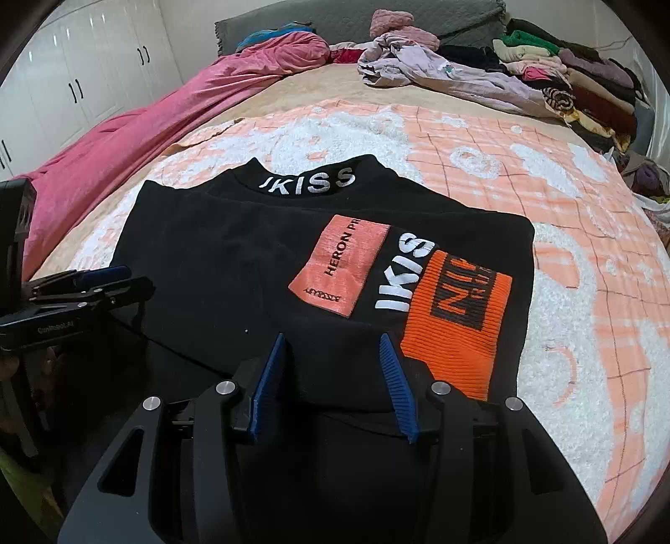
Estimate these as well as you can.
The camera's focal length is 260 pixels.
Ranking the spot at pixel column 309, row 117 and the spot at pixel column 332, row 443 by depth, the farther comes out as the spot at pixel column 309, row 117.
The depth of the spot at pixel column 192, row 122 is 58 cm.
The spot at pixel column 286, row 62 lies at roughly 90 cm from the camera.
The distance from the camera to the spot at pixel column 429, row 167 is 24 cm.
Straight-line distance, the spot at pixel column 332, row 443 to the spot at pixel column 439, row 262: 11 cm.
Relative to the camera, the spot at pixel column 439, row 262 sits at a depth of 13 cm.
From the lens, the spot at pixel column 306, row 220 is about 18 cm away.
